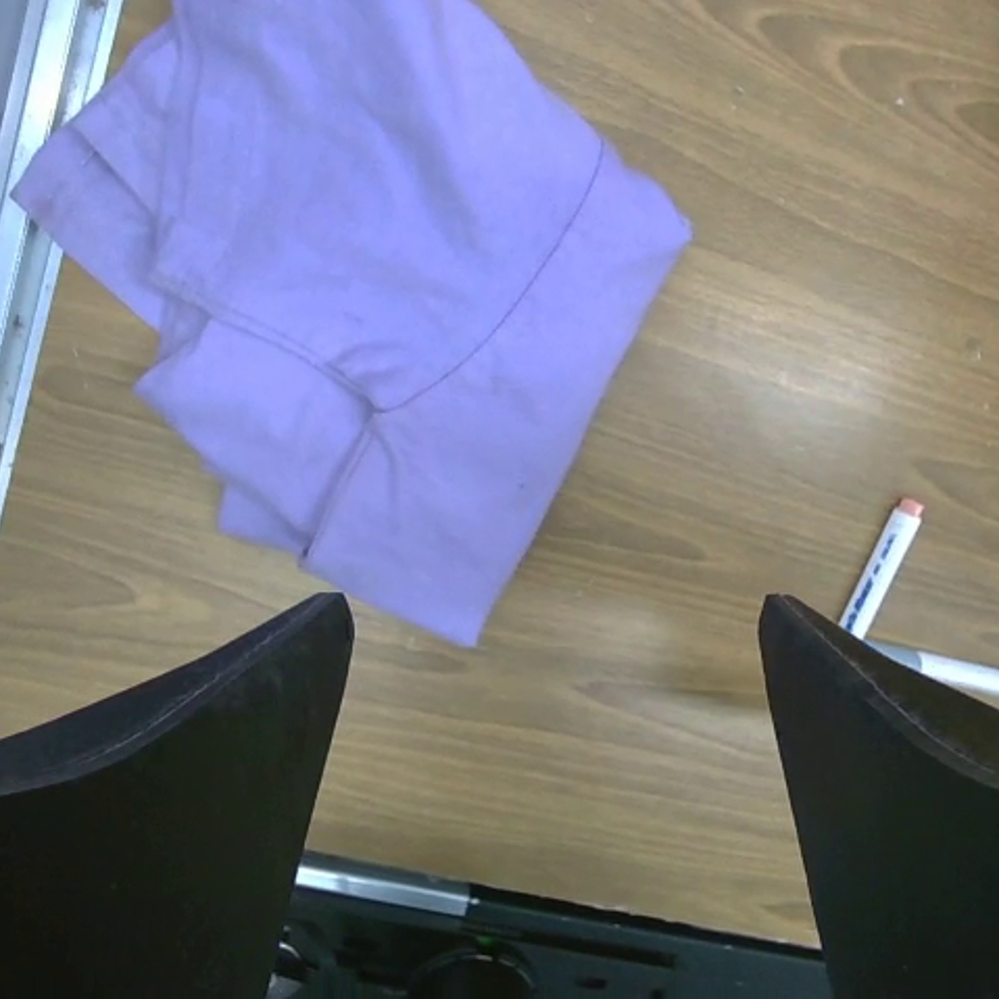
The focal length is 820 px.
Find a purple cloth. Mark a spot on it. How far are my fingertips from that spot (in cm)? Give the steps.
Where the fingertips would meet: at (552, 611), depth ≈ 14.9 cm
Purple cloth: at (395, 263), depth ≈ 28.5 cm
Forward = object depth − fingertip depth = 28.5 − 14.9 = 13.6 cm
Right of the fingertips ≈ -6.1 cm
Down from the fingertips ≈ -10.4 cm
Straight-line distance = √(forward² + right² + down²) = √(13.6² + (-6.1)² + (-10.4)²) = 18.2 cm
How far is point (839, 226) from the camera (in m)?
0.34
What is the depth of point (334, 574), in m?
0.30
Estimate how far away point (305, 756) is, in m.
0.13
